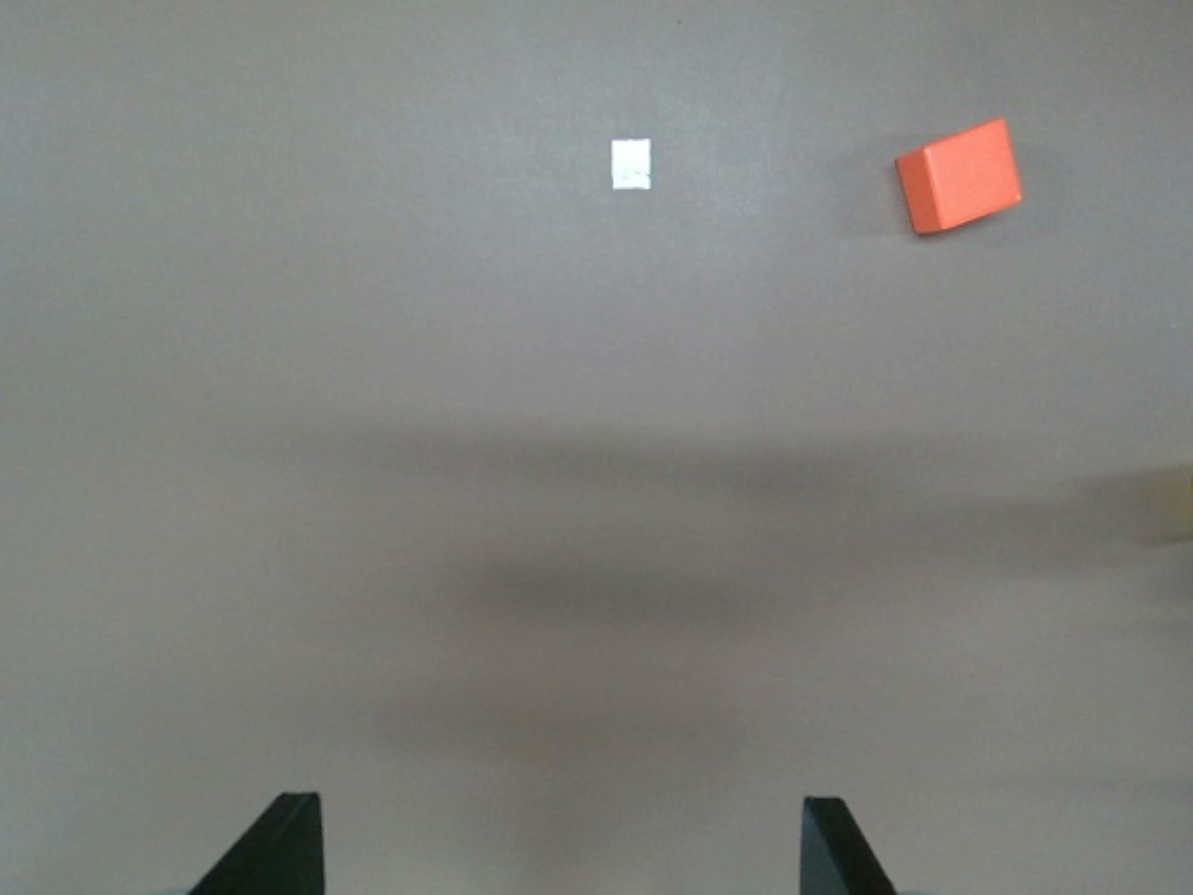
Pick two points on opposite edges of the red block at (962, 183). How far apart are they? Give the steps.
Real span ≈ 4.9 cm
Edges: (947, 137), (974, 219)
Span in the image = sqrt((974 - 947)^2 + (219 - 137)^2) = 86 px
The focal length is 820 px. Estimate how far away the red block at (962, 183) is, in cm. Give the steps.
Depth = focal length * real span / span in the image = 820 * 4.9 / 86 = 46.7 cm
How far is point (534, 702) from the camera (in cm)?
62.6
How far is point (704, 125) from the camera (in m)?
0.512
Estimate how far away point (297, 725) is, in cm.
63.3
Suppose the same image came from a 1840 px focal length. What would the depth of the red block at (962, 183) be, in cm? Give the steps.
Depth = focal length * real span / span in the image = 1840 * 4.9 / 86 = 104.8 cm
